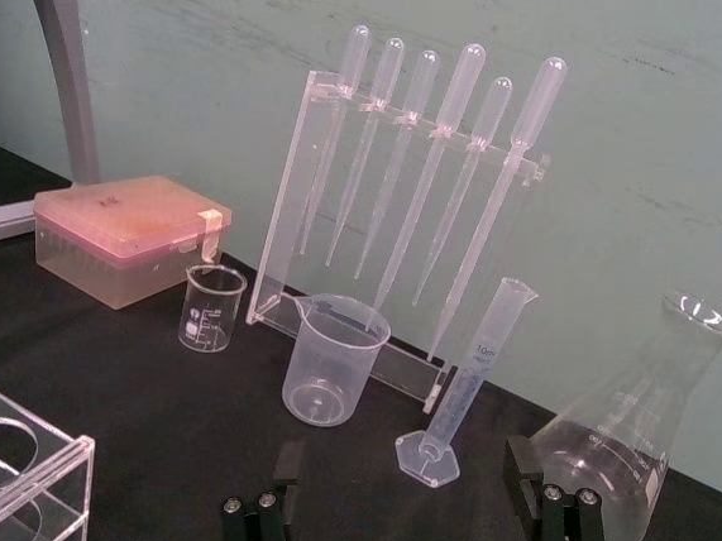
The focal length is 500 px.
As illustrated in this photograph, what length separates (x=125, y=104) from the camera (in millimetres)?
765

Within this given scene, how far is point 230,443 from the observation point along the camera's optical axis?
0.275m

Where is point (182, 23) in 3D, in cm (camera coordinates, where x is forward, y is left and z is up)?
(68.9, 24.3, 33.7)

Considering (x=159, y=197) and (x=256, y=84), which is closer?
(x=159, y=197)

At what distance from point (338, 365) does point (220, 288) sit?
0.366 ft

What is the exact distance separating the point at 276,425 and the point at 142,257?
0.148m

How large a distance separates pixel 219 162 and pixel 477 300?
0.419 meters

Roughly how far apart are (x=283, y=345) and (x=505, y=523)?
0.189 meters

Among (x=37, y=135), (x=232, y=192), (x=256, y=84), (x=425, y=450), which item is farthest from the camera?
(x=37, y=135)

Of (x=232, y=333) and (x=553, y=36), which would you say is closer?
(x=232, y=333)

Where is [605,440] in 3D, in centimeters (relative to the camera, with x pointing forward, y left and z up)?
(30.0, -15.1, -10.6)

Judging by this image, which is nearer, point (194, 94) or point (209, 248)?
point (209, 248)

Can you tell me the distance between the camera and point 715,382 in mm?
569

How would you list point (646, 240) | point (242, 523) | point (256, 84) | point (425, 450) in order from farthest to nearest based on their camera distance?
point (256, 84)
point (646, 240)
point (425, 450)
point (242, 523)

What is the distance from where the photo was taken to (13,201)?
436 millimetres

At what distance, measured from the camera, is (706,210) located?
521 mm

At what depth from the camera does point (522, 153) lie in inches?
11.84

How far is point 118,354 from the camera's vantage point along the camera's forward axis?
0.309 meters

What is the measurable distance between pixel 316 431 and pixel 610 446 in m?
0.180

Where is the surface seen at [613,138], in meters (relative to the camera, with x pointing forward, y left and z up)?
(0.535, -0.276, 0.144)

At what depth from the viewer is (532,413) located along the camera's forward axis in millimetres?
387

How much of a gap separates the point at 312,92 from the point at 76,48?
0.193m

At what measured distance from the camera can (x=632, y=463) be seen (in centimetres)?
28.1
